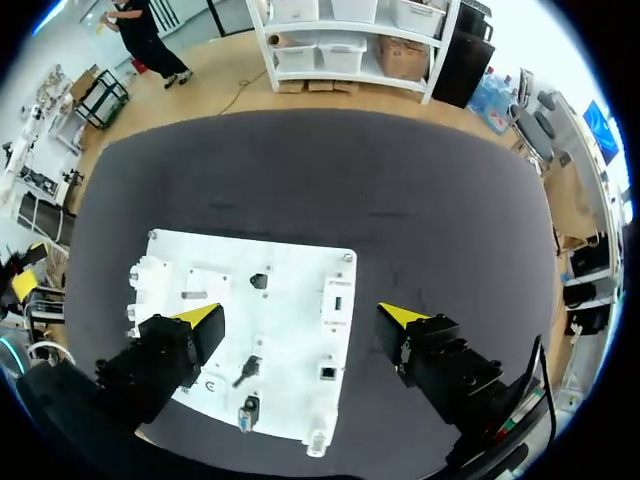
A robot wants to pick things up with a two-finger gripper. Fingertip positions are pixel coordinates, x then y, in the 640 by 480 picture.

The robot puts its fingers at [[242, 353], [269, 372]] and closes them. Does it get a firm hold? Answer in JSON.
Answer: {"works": true}

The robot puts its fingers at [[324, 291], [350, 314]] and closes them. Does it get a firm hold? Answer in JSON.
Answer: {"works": false, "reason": "too_narrow"}

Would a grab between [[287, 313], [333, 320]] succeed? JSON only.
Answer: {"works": false, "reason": "finger_hits_object"}

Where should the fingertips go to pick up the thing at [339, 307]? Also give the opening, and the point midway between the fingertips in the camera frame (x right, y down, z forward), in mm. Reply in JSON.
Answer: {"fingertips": [[311, 300], [361, 304]], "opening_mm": 52, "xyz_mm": [29, 72, 211]}

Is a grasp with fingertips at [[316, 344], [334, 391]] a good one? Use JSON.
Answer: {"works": true}

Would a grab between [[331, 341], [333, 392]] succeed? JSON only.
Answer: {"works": true}

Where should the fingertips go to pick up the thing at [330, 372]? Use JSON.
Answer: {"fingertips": [[308, 368], [349, 367]]}

